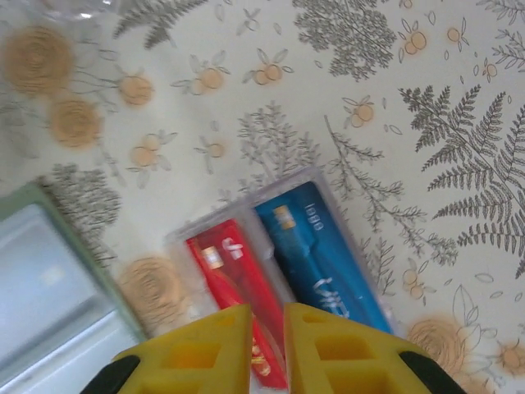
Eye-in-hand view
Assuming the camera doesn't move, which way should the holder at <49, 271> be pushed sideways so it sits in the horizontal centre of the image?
right

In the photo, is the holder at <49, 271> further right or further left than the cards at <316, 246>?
left

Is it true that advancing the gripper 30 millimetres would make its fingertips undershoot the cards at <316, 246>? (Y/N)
Y

